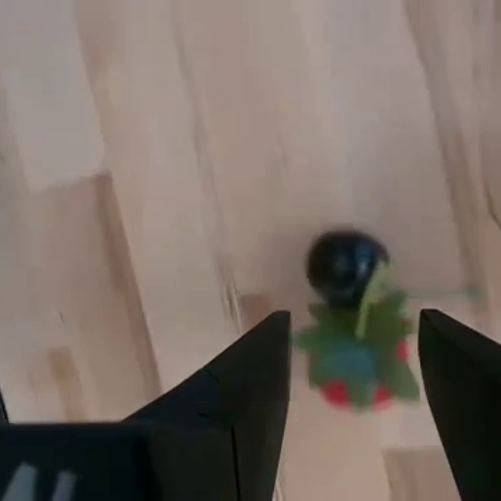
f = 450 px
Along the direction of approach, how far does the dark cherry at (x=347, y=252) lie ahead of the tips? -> 4.0 centimetres.
